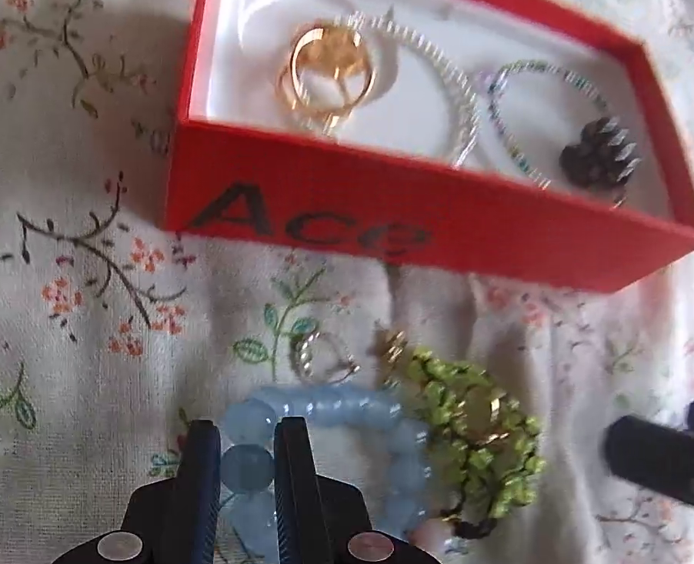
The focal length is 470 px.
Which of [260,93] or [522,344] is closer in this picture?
[260,93]

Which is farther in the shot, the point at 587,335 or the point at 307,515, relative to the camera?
the point at 587,335

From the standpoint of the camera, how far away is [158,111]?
0.174 m

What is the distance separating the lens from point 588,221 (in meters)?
0.160

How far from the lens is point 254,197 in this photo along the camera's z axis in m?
0.147

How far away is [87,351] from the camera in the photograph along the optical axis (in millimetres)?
140

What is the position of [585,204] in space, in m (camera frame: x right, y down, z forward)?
(0.069, -0.022, 0.151)

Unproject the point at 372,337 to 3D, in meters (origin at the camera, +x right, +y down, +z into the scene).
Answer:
(0.008, 0.018, 0.179)

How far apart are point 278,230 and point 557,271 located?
103mm

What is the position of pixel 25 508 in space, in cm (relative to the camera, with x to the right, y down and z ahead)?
(-7.9, 5.9, 11.8)

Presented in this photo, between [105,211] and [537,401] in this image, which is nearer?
[105,211]

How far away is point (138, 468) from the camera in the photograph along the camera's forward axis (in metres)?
0.135

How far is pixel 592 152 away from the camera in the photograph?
0.178 meters

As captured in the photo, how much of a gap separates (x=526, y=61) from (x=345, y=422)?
0.144 meters

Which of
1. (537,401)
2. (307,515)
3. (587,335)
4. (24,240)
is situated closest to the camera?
(307,515)

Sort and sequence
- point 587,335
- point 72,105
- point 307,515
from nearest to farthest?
point 307,515, point 72,105, point 587,335

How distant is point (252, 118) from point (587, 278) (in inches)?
5.37

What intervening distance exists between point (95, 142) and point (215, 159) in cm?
5.6

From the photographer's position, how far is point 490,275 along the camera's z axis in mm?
201

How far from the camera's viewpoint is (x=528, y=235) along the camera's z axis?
16.8cm

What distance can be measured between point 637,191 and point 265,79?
5.49 inches

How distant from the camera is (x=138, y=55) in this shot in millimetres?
178

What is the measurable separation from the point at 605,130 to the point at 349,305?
108mm
